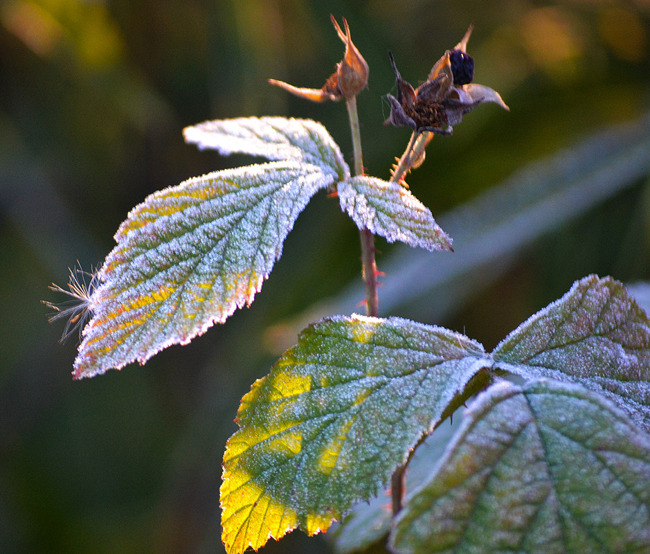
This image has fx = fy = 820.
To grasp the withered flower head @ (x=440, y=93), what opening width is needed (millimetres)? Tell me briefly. 16mm wide.
